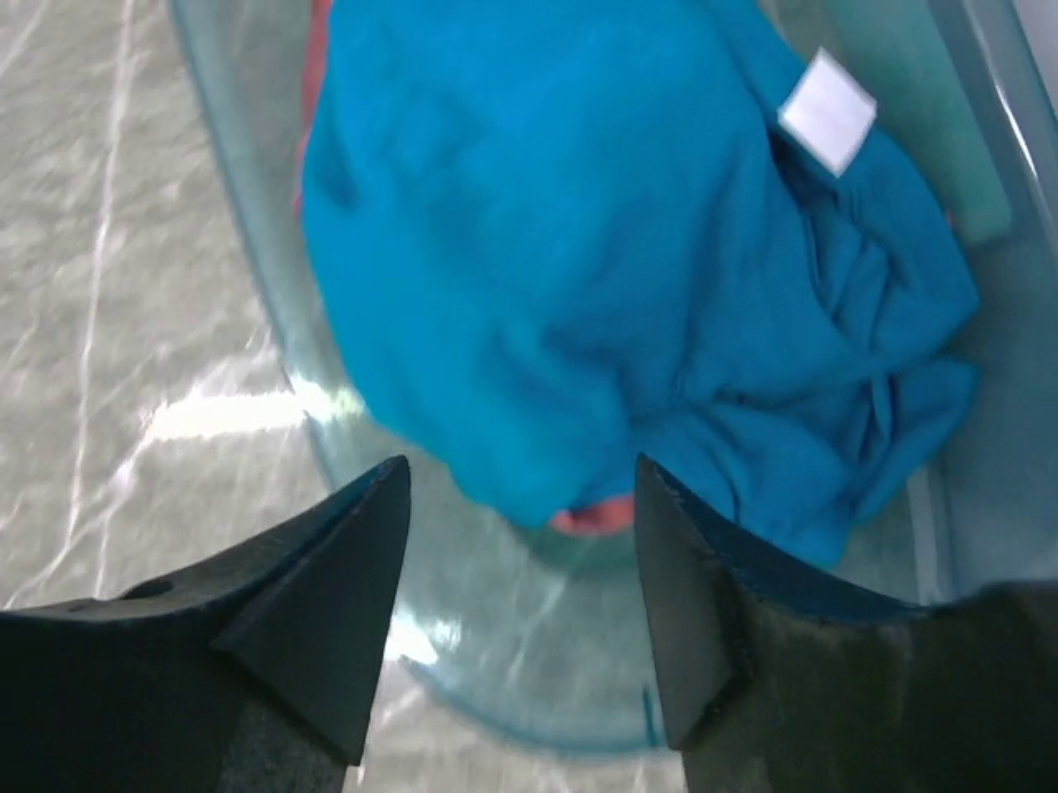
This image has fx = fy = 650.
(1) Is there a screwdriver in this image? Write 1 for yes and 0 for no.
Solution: 0
(2) Find a white label and give the pixel.
Solution: <825, 111>
(3) Locate the teal-blue t-shirt and estimate the distance from the camera (inches).
Solution: <579, 281>, 7.1 inches
(4) Is a translucent teal plastic basket in the frame? Write 1 for yes and 0 for no.
Solution: 1
